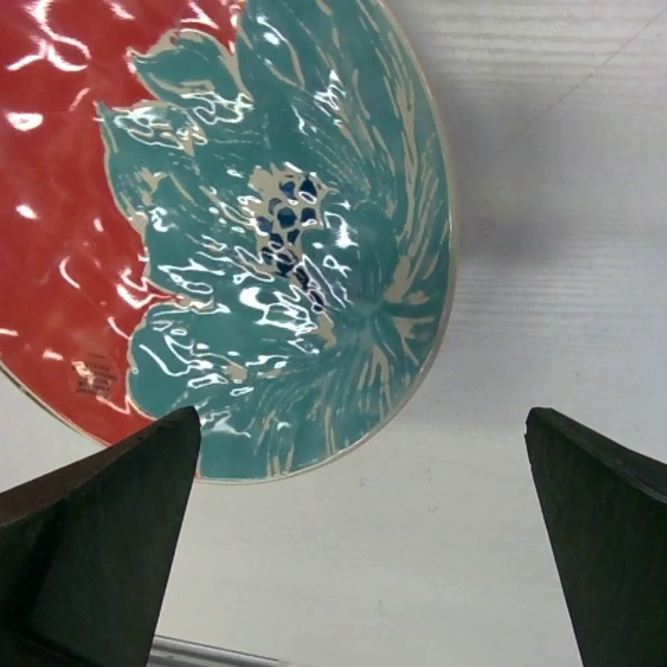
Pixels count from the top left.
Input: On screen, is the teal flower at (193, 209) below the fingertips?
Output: nope
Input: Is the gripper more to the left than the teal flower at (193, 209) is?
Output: nope
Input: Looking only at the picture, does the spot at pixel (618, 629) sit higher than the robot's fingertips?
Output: nope
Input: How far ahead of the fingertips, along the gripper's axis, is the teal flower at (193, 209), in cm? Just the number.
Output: 8.6
